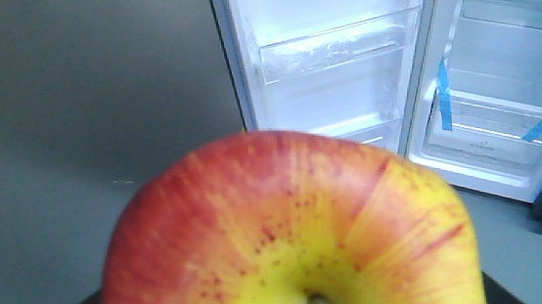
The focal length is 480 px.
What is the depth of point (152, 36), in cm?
188.6
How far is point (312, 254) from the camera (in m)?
0.08
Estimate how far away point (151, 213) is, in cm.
8.4
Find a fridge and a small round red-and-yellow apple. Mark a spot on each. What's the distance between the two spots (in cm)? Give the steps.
Fridge: pixel (464, 57), depth ≈ 145.4 cm
Small round red-and-yellow apple: pixel (293, 270), depth ≈ 8.4 cm
Offset in the image plane ≈ 57.5 cm
Depth offset = 145.4 - 8.4 = 137.0 cm
Distance = sqrt(offset in the image plane^2 + depth offset^2) = sqrt(57.5^2 + 137.0^2) = 148.6 cm
